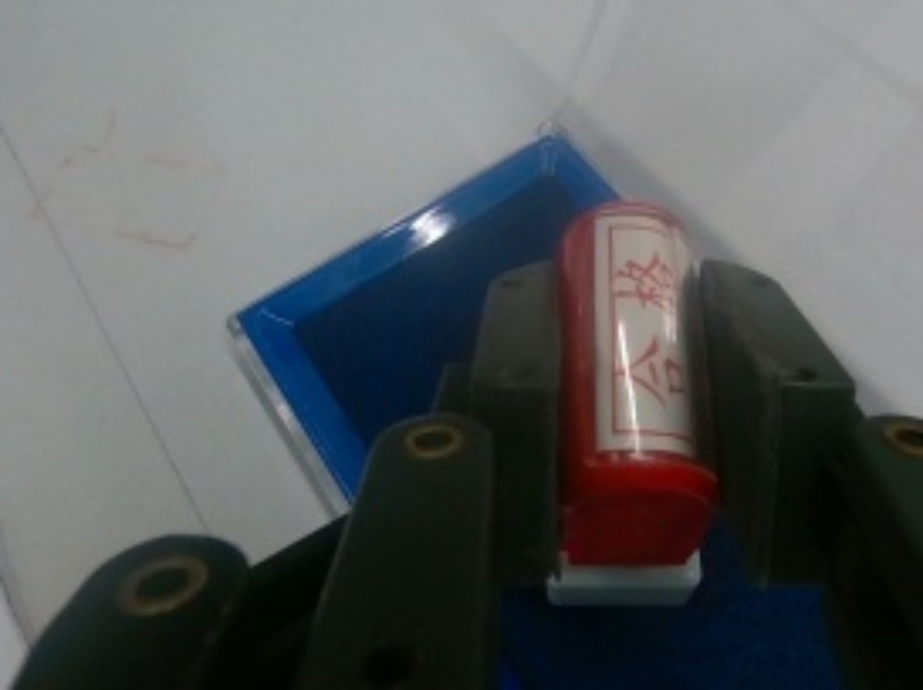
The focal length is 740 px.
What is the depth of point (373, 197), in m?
0.18
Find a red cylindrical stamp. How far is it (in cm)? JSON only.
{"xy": [640, 488], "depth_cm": 8.3}
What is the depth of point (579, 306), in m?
0.10
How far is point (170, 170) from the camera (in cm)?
18.8
